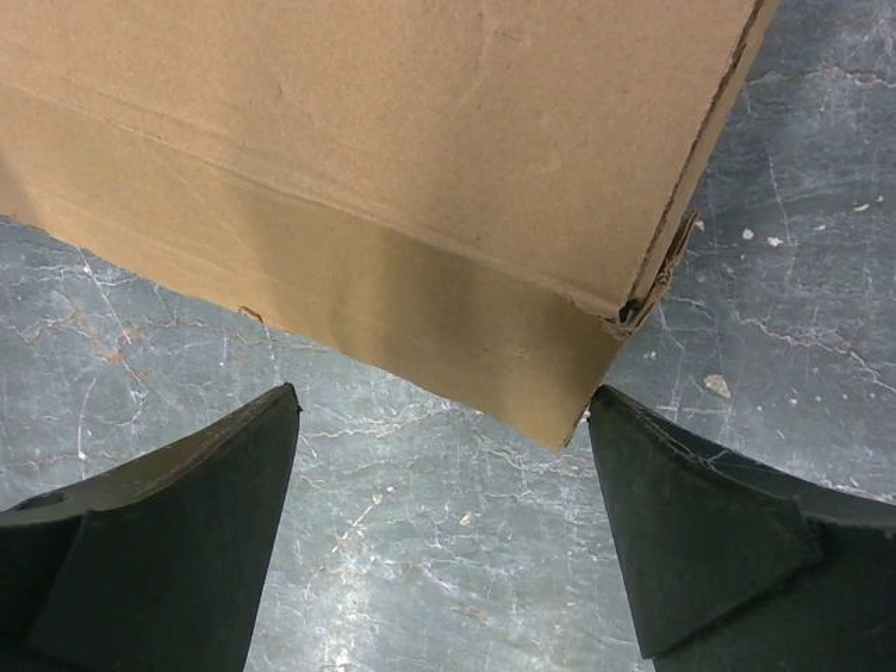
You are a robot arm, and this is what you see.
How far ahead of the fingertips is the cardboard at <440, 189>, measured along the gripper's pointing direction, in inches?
0.5 inches

